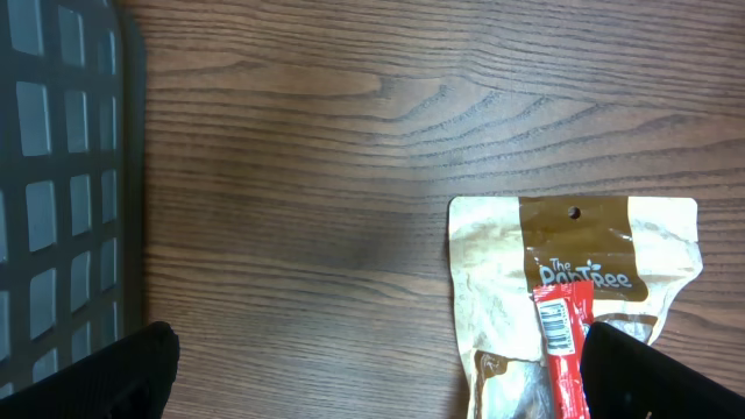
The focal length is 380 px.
Q: Check whether the barcode label sits less than 300 mm away from the jaw tips. (Y/N)
A: Y
Q: Check whether the tan pouch sits less than 160 mm away from the jaw tips. (Y/N)
A: N
